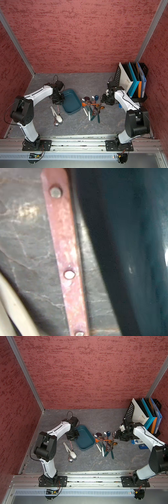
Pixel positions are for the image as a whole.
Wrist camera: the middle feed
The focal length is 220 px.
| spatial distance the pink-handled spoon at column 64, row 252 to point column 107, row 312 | 6 centimetres. |
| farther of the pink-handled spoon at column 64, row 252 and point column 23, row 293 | Point column 23, row 293. |
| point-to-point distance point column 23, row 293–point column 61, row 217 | 6 centimetres. |
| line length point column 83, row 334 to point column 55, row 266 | 5 centimetres. |
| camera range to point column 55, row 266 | 15 centimetres. |
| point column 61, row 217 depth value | 12 centimetres. |
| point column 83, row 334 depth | 16 centimetres. |
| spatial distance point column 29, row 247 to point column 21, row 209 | 2 centimetres. |
